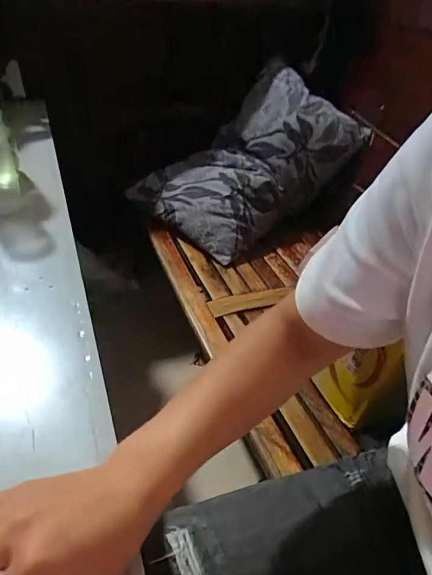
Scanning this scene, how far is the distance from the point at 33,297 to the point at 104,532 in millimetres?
322

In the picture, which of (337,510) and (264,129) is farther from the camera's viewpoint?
(264,129)

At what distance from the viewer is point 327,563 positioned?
39.1 cm

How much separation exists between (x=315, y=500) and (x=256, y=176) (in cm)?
77.9

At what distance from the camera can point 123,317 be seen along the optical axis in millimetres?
1189

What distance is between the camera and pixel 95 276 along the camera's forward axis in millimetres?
1361

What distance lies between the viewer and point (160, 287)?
4.012 feet

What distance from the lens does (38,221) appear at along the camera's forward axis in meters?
0.626

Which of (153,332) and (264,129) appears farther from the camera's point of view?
(153,332)

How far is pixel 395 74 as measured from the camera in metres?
1.044

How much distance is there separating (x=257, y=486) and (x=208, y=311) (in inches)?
17.10

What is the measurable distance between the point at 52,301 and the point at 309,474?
35.2 cm

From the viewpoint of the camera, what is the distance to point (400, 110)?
108.3cm

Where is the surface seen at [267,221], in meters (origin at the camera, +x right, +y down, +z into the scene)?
(0.125, -0.158, 1.045)

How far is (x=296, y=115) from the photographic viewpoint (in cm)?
105.8

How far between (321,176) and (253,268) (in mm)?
295

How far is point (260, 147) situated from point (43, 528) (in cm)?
98.9

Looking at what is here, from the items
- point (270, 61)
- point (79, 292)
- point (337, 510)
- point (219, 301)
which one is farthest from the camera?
point (270, 61)

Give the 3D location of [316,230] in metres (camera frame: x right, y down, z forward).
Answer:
(0.255, -0.144, 1.106)

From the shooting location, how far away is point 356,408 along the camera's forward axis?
64.8 cm

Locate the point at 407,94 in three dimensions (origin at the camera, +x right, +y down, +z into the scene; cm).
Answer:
(46.7, -47.2, 106.3)

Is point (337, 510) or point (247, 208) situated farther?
point (247, 208)

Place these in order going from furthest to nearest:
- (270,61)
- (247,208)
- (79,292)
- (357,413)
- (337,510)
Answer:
(270,61) → (247,208) → (357,413) → (79,292) → (337,510)
